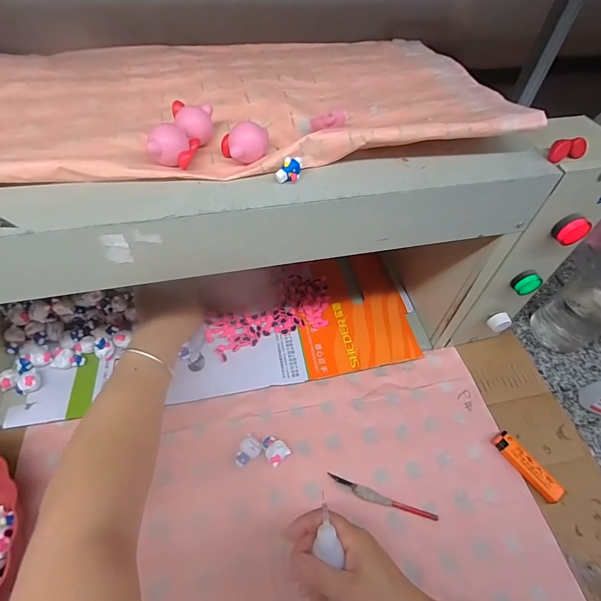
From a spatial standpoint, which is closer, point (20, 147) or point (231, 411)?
point (20, 147)

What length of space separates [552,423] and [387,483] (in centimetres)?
22.6

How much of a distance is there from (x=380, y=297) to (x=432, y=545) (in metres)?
0.308

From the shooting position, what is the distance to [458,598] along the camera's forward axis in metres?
0.332

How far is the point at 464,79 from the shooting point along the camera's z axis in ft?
1.145

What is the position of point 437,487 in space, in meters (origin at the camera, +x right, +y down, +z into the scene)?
(0.154, 0.210, 0.396)

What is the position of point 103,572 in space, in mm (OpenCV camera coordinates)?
(-126, 174, 225)

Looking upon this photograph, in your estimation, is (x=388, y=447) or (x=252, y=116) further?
(x=388, y=447)

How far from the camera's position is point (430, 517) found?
37.3 centimetres

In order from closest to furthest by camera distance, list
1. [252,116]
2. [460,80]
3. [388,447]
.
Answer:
[252,116], [460,80], [388,447]

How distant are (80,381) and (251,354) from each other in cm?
21.6

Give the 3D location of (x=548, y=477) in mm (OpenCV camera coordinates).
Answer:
(274, 196, 390)

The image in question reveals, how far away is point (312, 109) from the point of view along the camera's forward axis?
31.5 cm

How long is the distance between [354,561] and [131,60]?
0.545 m

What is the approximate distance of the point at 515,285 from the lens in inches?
15.76

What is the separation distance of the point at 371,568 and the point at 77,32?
282.4cm

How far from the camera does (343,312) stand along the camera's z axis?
0.520m

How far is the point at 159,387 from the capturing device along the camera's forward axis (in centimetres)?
36.1

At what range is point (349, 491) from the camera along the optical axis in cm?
38.6

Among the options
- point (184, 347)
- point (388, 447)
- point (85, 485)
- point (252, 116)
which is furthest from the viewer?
point (184, 347)

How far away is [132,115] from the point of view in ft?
1.026

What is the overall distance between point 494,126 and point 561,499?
1.268 feet

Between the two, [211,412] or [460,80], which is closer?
[460,80]
